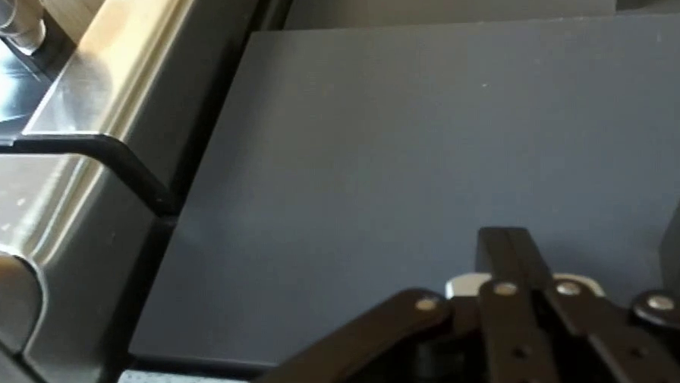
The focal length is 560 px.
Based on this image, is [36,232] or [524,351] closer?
[524,351]

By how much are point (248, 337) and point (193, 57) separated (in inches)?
4.47

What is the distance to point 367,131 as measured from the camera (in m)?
0.212

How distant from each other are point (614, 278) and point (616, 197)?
29 mm

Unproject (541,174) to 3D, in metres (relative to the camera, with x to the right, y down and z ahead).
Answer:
(0.069, -0.006, 0.185)

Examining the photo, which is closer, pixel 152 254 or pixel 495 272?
pixel 495 272

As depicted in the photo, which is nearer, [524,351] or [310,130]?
[524,351]

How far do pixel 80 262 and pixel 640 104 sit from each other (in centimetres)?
19.2

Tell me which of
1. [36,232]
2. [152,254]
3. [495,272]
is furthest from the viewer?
[152,254]

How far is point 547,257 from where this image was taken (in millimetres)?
170

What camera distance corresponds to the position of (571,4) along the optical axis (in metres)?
0.270

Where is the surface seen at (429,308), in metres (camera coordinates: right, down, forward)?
(0.019, 0.025, 0.115)

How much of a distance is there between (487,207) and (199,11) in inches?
5.47

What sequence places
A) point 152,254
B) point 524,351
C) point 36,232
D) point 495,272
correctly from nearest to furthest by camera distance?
point 524,351
point 495,272
point 36,232
point 152,254

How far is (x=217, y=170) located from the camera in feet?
0.716

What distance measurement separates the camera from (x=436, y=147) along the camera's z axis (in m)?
0.201

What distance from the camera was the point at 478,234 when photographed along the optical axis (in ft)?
0.540

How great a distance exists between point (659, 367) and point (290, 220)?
13.3 cm

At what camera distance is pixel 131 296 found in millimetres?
193

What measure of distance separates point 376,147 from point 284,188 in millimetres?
37

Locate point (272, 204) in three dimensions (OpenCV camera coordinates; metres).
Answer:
(-0.024, 0.005, 0.204)

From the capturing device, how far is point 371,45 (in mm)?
237

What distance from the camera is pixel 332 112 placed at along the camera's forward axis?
22.1 cm
